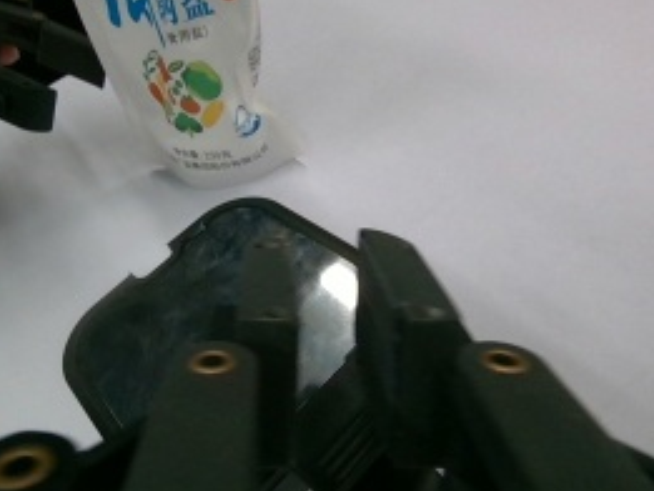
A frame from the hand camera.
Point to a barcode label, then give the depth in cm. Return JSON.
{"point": null, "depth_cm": null}
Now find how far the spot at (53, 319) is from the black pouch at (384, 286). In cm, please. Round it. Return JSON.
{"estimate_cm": null}
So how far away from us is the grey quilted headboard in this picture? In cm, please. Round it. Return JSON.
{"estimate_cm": null}
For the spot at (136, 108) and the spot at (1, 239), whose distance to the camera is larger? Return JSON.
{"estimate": "spot at (1, 239)"}
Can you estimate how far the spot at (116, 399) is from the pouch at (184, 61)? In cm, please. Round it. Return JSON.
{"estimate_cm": 18}
